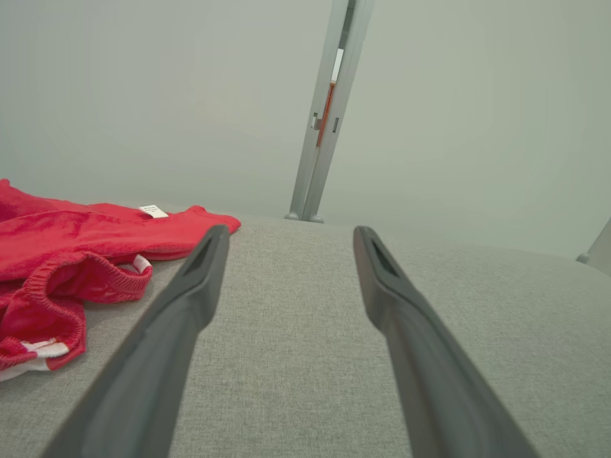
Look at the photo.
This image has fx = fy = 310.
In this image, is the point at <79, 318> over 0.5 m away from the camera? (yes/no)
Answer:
No
